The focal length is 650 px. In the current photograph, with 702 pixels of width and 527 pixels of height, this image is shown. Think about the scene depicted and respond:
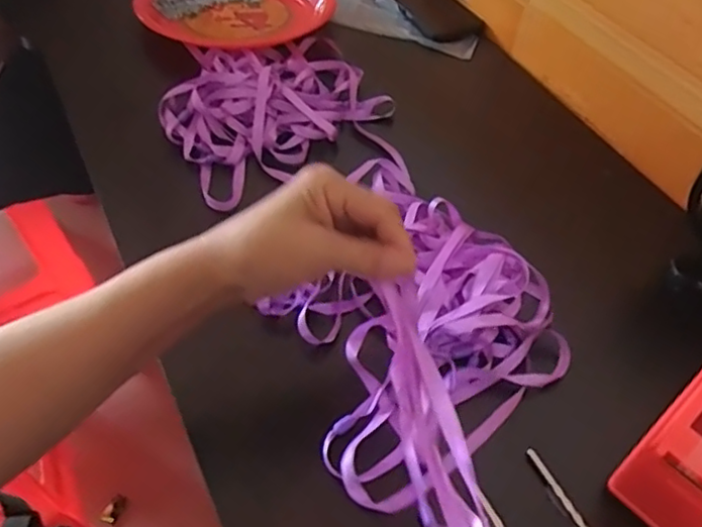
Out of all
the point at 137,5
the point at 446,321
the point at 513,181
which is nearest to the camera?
the point at 446,321

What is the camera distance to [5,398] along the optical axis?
14.05 inches

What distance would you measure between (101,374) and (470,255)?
279 millimetres

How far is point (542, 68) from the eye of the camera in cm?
75.7

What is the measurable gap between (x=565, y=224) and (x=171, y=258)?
0.663m

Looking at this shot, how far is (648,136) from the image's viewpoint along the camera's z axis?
25.72 inches

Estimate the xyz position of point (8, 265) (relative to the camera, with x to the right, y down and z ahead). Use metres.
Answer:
(-0.615, 0.002, 1.202)

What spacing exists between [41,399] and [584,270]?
72.2 centimetres

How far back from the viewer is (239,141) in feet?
2.068

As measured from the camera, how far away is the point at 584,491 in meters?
0.435

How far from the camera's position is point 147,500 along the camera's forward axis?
122.4 cm

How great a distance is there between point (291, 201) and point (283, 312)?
0.503 ft

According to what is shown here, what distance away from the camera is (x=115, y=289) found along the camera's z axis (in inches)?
14.39

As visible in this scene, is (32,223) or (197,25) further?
(32,223)

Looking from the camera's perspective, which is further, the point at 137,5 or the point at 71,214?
the point at 71,214

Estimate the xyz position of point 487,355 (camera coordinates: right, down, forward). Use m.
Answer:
(0.103, 0.070, 0.484)

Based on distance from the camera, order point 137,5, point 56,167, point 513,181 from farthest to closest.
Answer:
point 56,167 → point 513,181 → point 137,5

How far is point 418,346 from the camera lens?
0.364 metres

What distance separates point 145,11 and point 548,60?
474 millimetres

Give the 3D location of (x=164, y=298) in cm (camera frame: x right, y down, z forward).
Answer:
(-10.3, 1.9, 36.4)

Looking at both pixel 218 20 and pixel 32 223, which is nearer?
pixel 218 20

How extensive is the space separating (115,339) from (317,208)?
0.440ft

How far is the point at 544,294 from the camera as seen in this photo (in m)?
0.508
